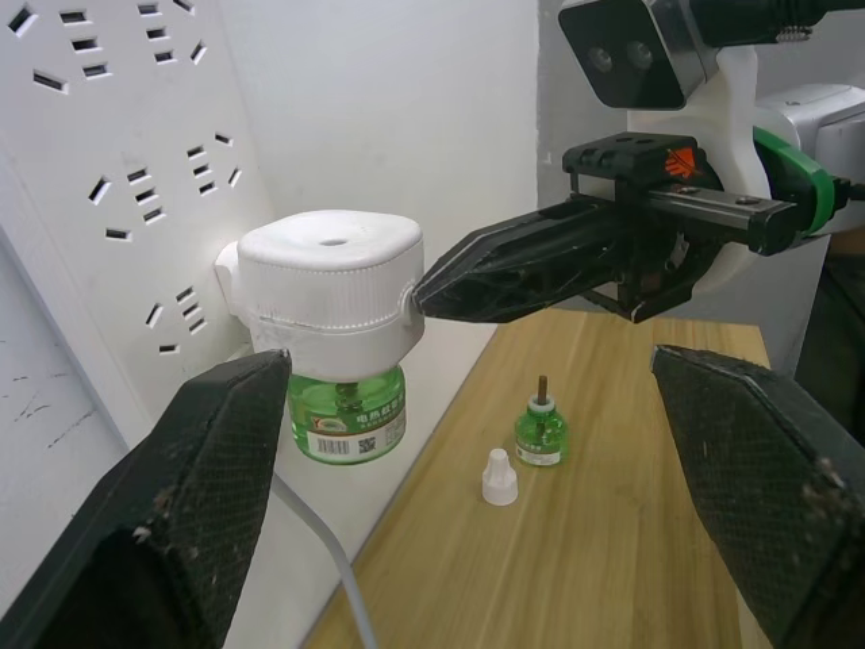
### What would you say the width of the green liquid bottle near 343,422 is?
About 3.9 cm.

